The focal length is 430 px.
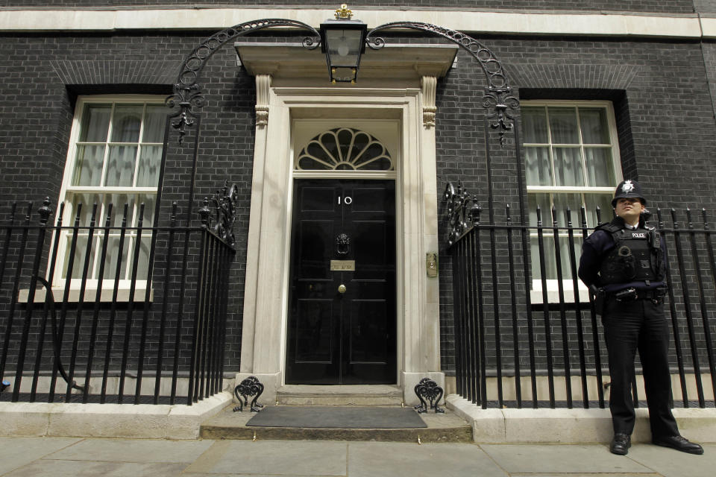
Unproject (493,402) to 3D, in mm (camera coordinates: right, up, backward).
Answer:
(1277, -1551, -4047)

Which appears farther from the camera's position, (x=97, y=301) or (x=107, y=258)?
(x=107, y=258)

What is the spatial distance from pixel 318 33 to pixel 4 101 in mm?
4228

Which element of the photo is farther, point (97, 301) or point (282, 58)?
point (282, 58)

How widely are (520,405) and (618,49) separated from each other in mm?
4986

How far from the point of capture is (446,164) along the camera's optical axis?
17.2ft

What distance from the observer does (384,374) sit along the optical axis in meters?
5.00

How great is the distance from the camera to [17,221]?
16.9 feet

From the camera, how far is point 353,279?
518cm

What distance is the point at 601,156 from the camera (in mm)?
5715

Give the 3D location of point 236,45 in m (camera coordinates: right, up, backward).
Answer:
(-1.46, 2.32, -5.15)

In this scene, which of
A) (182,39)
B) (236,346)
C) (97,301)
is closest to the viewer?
(97,301)

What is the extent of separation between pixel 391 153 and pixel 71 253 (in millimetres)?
3677

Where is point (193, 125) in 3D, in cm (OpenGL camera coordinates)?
(-204, 140, -533)

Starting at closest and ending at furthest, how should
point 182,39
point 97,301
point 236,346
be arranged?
point 97,301, point 236,346, point 182,39

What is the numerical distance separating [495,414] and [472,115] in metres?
3.59

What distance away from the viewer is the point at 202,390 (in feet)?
12.9

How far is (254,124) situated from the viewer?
5.37m

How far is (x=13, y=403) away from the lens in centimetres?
359

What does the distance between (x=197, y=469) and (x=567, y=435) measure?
2.75m

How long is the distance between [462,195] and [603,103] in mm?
2979

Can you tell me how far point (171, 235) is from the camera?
12.8 ft

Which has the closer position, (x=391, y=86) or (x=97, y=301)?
(x=97, y=301)
